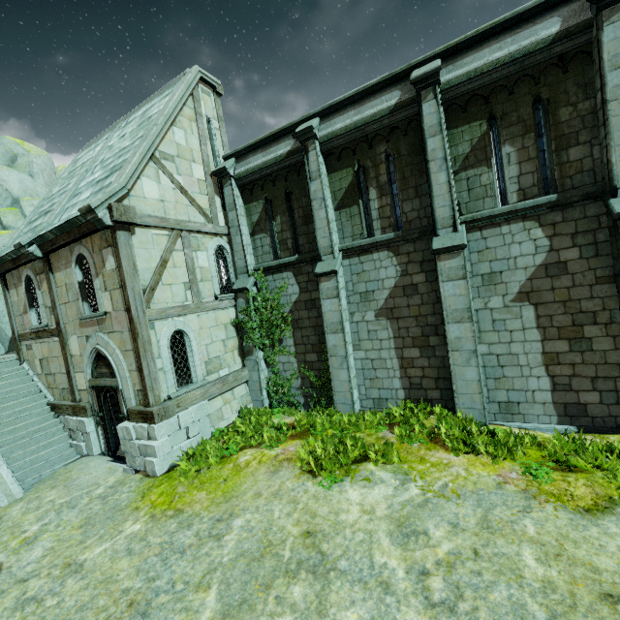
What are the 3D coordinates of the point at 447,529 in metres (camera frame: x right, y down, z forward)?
(2.24, 3.58, 5.05)

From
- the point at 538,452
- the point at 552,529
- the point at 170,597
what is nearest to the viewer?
the point at 552,529

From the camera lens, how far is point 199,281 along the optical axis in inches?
428

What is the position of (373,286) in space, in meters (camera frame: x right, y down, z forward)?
(2.05, -0.77, 9.99)

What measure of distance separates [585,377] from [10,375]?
1893 centimetres

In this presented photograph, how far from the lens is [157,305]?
940cm

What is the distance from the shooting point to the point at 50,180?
2209cm

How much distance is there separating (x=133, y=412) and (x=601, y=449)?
36.9 ft

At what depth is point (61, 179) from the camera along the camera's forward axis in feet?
47.4

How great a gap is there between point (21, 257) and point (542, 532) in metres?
16.2

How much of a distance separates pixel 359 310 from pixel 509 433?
514 cm

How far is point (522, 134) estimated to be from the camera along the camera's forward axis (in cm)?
781

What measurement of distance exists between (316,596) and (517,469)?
4401 millimetres

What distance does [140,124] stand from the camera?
1144cm

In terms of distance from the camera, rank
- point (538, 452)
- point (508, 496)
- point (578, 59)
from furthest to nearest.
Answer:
point (578, 59) → point (538, 452) → point (508, 496)

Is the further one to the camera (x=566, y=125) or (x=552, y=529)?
(x=566, y=125)

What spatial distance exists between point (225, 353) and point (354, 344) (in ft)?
15.7

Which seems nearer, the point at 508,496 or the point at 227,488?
the point at 508,496

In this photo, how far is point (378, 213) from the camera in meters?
9.80

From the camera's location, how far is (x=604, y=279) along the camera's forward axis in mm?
7258

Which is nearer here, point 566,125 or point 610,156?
point 610,156

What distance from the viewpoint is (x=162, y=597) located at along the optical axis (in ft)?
16.4

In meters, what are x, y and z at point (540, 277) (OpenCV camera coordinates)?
(5.83, -0.82, 7.86)
